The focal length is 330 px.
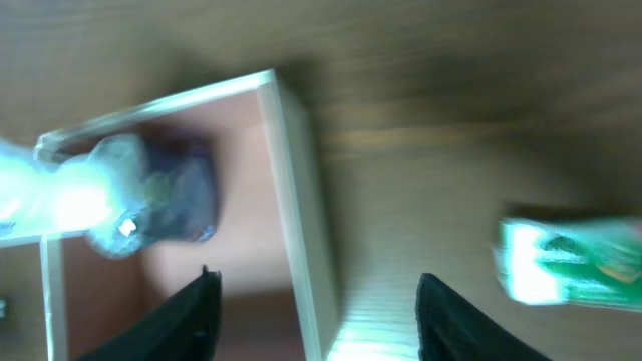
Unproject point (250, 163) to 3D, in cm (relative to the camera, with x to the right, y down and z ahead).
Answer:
(-6.3, -1.4, 30.4)

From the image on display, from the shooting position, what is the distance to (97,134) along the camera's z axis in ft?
0.800

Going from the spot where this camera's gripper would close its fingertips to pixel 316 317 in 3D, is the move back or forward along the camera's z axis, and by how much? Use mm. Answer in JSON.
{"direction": "forward", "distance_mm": 129}

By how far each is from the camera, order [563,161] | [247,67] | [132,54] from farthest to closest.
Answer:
[132,54]
[247,67]
[563,161]

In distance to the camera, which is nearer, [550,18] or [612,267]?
[612,267]

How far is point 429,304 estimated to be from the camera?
0.085m

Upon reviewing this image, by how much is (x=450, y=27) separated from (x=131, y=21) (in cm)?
32.9

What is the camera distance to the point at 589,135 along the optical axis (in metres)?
0.241

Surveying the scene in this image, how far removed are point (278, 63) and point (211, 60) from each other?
0.237 feet

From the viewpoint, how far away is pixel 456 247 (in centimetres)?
25.6

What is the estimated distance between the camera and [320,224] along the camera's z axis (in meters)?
0.281

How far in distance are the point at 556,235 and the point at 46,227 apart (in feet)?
1.079

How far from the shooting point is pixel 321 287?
0.804ft

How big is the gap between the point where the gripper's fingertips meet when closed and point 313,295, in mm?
140

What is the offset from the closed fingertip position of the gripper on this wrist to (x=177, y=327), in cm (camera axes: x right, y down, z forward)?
(-2.9, -0.4, -2.8)

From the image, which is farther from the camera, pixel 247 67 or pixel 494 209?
pixel 247 67

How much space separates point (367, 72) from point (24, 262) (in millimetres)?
418

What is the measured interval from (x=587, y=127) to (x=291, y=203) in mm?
228

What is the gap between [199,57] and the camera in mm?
328

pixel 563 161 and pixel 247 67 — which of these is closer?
pixel 563 161

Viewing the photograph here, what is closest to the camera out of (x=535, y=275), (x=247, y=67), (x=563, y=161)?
(x=535, y=275)

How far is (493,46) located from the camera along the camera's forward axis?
0.263 metres

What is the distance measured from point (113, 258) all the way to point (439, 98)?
326 mm

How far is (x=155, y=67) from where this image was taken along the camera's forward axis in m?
0.340

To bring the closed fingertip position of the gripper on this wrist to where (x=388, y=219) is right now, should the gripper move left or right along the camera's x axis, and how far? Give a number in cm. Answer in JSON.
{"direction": "right", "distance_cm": 5.9}

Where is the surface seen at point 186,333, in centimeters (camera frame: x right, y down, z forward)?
(-2.9, 3.4, 7.1)

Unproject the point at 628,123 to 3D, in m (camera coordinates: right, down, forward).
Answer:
(0.227, -0.040, 0.236)
